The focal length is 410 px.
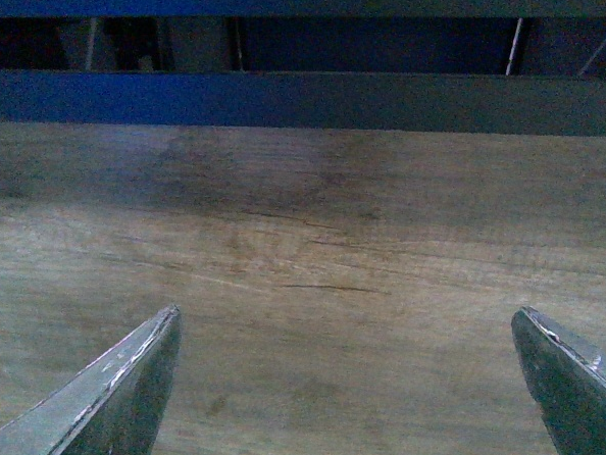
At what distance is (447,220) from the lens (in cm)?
24.4

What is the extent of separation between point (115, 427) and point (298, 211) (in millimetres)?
190

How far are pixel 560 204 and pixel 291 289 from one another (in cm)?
17.3

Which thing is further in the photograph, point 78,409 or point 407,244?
point 407,244

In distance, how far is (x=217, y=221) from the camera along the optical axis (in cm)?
26.4

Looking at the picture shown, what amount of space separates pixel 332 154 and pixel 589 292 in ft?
0.59

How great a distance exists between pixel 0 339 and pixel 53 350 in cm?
4.6

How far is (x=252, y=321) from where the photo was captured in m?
0.29

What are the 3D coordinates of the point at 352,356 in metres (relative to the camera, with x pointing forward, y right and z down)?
(0.290, 0.036, 0.093)

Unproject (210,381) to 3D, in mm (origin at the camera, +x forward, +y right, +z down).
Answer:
(314, -71, 119)

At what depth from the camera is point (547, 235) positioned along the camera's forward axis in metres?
0.24

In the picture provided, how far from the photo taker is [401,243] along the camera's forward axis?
252 millimetres

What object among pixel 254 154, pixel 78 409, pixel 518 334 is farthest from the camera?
pixel 254 154

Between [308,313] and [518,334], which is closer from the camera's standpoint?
[518,334]

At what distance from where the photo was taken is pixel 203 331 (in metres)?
0.29

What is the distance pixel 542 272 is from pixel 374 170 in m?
0.12

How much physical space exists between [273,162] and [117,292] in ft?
0.49

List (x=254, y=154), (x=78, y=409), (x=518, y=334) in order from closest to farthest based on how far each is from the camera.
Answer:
(x=78, y=409) < (x=518, y=334) < (x=254, y=154)

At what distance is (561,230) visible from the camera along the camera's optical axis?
23.7 centimetres

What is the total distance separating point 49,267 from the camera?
0.962ft

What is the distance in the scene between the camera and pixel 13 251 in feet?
0.96

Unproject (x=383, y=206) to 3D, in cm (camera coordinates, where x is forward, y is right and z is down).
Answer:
(24.7, 4.9, -1.3)

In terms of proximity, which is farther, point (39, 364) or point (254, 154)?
point (39, 364)
